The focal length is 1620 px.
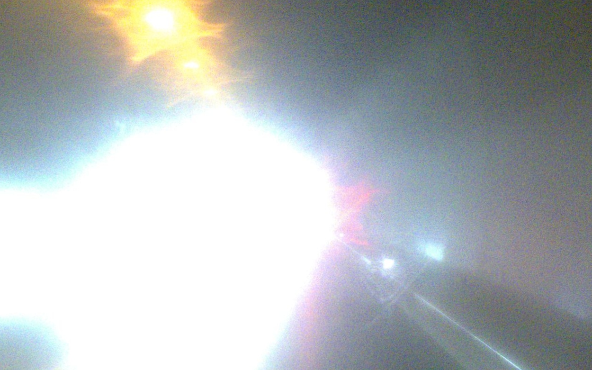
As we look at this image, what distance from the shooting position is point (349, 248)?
117 feet

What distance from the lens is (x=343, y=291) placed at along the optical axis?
116 feet

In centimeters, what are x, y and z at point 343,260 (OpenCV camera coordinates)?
(105, 166, 3562)

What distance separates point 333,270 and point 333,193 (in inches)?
65.8

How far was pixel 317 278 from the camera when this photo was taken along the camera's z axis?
35535 millimetres

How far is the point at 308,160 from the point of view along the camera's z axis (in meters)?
35.6

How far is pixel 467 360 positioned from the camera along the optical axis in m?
15.2

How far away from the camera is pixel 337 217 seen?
117 ft

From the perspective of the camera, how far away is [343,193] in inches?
1398

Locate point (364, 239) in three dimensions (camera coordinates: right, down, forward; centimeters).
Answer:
(150, 120, 3564)

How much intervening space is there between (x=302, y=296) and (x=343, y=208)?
6.98 feet

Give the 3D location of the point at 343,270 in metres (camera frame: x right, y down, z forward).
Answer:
(1.04, 1.86, 35.61)

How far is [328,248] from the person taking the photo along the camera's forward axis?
3560cm

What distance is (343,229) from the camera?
35.7 meters
